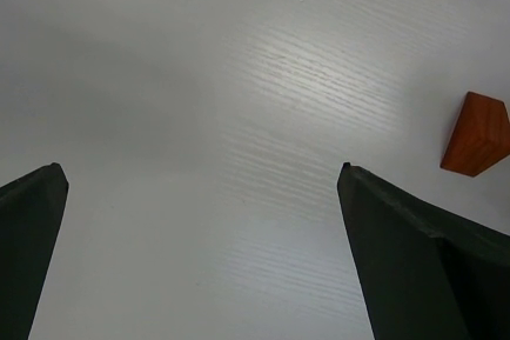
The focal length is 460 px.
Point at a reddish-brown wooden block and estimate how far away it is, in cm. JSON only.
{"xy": [481, 142], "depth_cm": 30.5}
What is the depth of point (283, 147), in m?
0.319
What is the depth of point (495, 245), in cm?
7.9
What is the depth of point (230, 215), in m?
0.324
